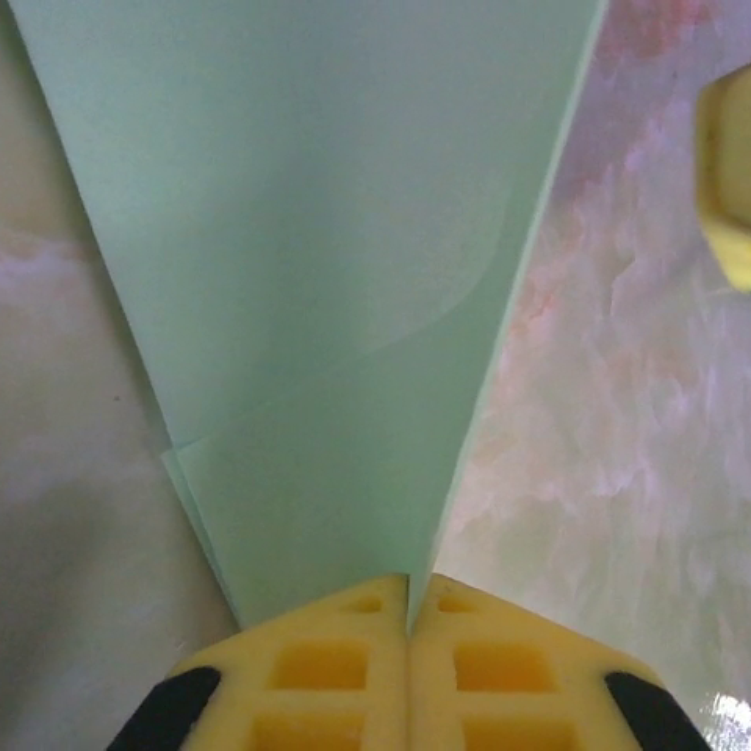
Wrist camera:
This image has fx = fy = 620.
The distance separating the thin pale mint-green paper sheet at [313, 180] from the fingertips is 6 centimetres.
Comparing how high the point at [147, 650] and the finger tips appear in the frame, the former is lower.
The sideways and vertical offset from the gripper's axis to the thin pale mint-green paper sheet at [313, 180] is 1 centimetre to the left and 5 centimetres up.
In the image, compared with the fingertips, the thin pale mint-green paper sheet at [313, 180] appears higher.
